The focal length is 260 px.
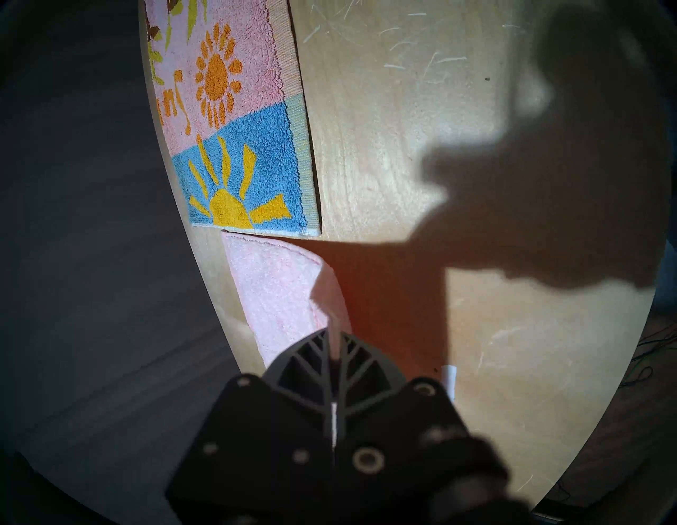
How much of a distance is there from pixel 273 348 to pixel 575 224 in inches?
12.75

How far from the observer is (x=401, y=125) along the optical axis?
0.444 feet

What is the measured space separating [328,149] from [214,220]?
0.716ft

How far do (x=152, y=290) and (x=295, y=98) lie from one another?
101.0cm

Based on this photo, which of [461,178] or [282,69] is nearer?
[461,178]

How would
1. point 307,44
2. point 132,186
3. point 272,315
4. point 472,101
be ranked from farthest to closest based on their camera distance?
point 132,186, point 272,315, point 307,44, point 472,101

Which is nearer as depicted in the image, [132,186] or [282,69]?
[282,69]

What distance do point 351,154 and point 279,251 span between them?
4.89 inches

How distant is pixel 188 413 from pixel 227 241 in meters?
1.120

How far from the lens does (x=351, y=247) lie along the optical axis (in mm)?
197

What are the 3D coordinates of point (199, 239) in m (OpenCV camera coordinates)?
(-0.236, -0.037, 0.435)

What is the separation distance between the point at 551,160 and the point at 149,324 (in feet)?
3.858

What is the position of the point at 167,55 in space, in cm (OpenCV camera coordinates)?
(-21.0, -25.7, 26.3)

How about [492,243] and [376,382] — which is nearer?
[376,382]

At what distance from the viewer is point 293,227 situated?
21.8cm

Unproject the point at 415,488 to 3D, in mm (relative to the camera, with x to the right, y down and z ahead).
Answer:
(16, 44, 42)

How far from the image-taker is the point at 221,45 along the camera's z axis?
19.0 centimetres

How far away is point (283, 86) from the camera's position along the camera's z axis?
17.1cm

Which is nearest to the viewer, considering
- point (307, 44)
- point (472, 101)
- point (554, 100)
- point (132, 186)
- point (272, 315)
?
point (554, 100)

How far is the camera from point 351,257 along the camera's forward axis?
20.1cm

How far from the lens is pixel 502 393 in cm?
15.3

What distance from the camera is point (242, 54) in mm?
179

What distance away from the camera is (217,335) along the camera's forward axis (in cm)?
111.4
